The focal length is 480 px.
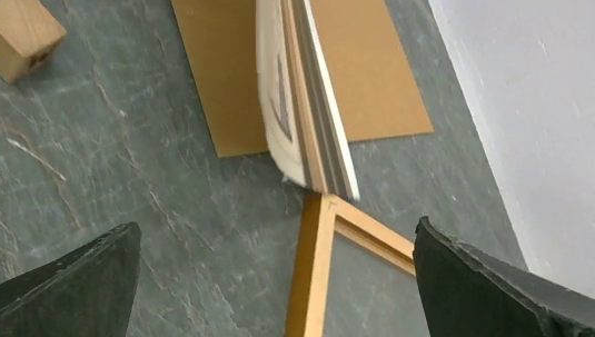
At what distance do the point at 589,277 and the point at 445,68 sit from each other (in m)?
0.310

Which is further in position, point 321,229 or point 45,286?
point 321,229

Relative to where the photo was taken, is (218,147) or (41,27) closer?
(41,27)

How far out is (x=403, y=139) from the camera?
49.7 centimetres

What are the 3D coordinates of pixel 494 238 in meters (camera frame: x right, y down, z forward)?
(0.229, 0.082, 0.565)

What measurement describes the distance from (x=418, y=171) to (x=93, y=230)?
34.1cm

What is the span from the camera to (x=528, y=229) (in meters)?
0.624

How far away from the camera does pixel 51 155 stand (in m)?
0.247

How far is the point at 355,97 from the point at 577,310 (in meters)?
0.386

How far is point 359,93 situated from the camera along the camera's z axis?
0.464 m

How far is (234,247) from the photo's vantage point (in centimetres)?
30.8

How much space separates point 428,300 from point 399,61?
44.2 cm

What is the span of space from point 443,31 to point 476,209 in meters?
0.267

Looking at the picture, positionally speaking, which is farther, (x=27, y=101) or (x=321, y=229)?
(x=321, y=229)

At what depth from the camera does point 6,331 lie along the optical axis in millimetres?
74

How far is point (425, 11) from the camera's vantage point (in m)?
0.650

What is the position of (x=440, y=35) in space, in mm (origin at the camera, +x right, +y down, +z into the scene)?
(199, -185, 679)

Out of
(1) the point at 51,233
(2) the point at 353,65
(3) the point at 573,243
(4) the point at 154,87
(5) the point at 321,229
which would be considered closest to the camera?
(1) the point at 51,233

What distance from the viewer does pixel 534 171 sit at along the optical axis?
24.43 inches

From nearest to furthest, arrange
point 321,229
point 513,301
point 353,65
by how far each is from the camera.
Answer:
1. point 513,301
2. point 321,229
3. point 353,65

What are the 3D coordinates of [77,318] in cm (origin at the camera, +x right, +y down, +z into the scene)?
(-4.7, 3.2, 9.9)

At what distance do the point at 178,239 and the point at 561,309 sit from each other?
232mm

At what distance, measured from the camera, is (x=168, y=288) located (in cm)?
26.7
